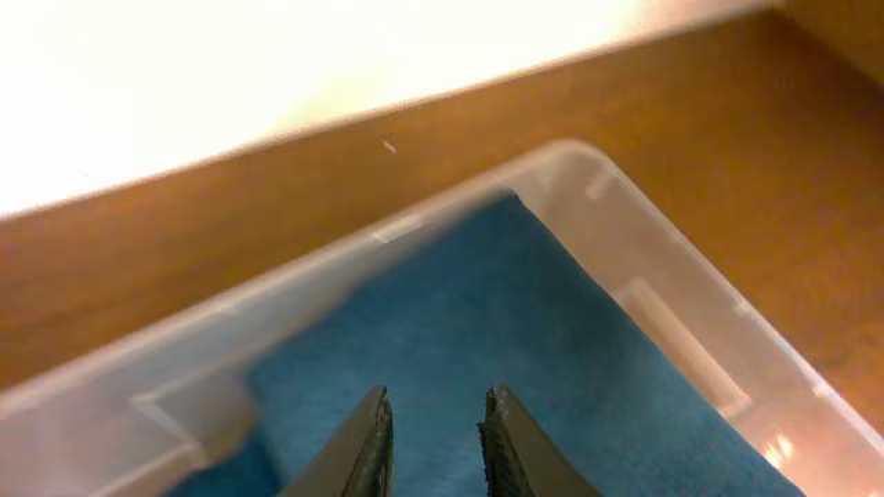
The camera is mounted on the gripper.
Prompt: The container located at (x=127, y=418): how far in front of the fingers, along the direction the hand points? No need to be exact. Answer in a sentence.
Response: The along-axis distance from the fingertips to the container works out to 102 mm.

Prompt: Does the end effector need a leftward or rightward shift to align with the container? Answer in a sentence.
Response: To line up with the container, the gripper must shift left.

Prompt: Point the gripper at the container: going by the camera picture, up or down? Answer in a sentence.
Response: In image space, the end effector points at the container after moving down.

